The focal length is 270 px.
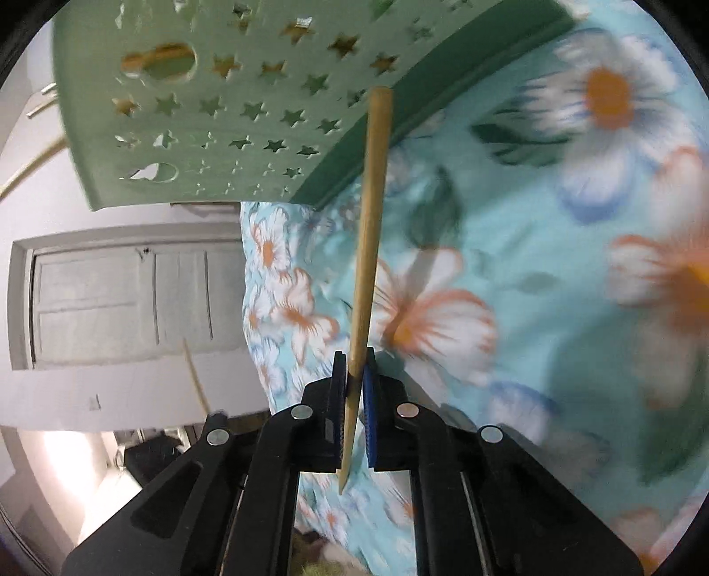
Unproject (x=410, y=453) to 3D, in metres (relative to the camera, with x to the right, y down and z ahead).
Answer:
(0.017, 0.045, 0.067)

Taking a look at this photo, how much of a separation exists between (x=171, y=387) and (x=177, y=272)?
31.05 inches

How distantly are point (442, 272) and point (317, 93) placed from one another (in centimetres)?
7.8

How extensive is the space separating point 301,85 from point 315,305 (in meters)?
0.117

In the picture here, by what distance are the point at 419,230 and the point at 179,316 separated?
6.348 feet

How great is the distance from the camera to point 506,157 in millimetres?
65

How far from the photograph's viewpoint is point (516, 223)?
0.214 ft

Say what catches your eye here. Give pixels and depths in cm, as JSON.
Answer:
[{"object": "green holder", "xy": [231, 102], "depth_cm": 7.1}]

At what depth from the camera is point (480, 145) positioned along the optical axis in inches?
2.80

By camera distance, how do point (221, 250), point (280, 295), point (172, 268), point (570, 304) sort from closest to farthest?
point (570, 304), point (280, 295), point (172, 268), point (221, 250)

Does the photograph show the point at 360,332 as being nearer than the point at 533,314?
No

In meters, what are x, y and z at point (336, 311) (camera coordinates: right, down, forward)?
(-0.008, 0.009, 0.142)

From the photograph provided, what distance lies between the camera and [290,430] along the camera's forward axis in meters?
0.069

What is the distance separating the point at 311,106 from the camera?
0.084 m

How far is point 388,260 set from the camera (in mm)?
109

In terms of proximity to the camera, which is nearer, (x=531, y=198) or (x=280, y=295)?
(x=531, y=198)

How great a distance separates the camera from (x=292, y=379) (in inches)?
7.91

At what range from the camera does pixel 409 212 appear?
3.91 inches
